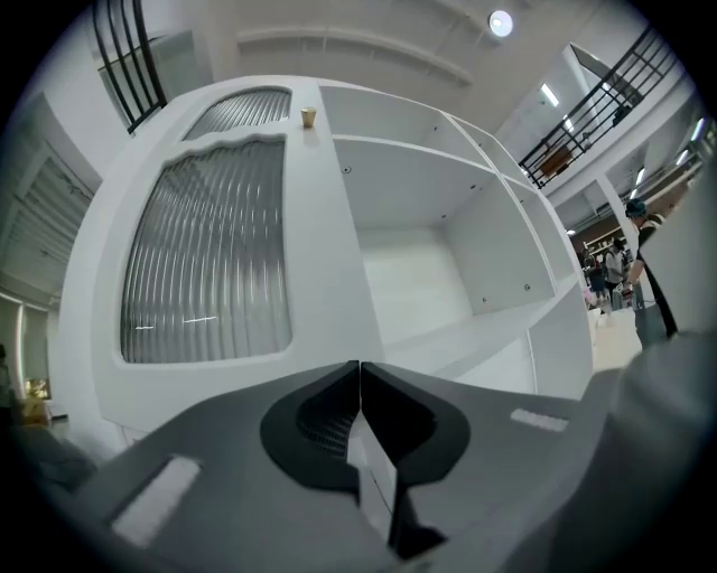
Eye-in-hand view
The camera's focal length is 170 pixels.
Query: Which has the lower depth value, the spot at x=341, y=133 or the spot at x=323, y=229? Use a full sentence.
Result: The spot at x=341, y=133 and the spot at x=323, y=229 differ in depth, and the closer of them is the spot at x=323, y=229.
Query: Need the closer of the spot at x=378, y=187 and the spot at x=440, y=224 to the camera. Use a full sentence.
Result: From the camera's viewpoint, the closer of the spot at x=378, y=187 and the spot at x=440, y=224 is the spot at x=378, y=187.
Query: Of the spot at x=411, y=265 and the spot at x=310, y=281, which is a longer way from the camera? Use a full sentence.
Result: Between the spot at x=411, y=265 and the spot at x=310, y=281, the greater distance from the camera belongs to the spot at x=411, y=265.
Query: What distance is the spot at x=315, y=147 from the camera at? Tell me briefly.
Result: The depth of the spot at x=315, y=147 is 6.2 in.
